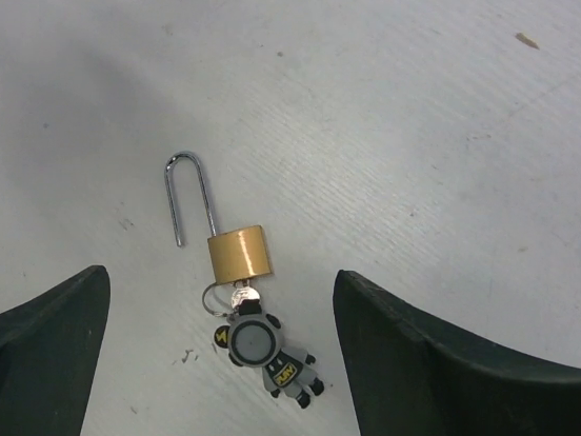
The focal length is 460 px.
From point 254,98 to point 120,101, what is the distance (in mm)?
83

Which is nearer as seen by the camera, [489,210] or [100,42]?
[489,210]

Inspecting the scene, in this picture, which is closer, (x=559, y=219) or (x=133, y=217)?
(x=559, y=219)

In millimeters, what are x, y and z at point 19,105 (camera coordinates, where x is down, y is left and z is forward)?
(-73, 176, 276)

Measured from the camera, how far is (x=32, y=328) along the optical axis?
0.09m

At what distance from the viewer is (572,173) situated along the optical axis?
0.23m

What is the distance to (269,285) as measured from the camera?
0.24 metres

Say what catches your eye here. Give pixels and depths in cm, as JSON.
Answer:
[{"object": "small brass padlock", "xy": [241, 253], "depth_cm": 23.5}, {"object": "grey figure keychain", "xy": [265, 350], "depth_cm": 22.3}]

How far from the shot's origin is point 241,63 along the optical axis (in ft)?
0.85

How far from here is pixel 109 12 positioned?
27.5cm

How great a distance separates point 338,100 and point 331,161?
34 millimetres

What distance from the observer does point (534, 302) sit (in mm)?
230

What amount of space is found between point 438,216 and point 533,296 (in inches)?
2.21

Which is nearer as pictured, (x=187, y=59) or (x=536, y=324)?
(x=536, y=324)

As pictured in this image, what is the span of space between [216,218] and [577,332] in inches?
7.15

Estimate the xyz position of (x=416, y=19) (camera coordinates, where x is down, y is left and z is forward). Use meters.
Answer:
(-0.105, -0.065, 0.252)

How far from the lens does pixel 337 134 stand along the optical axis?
0.820 feet

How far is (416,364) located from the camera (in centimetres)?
9.0
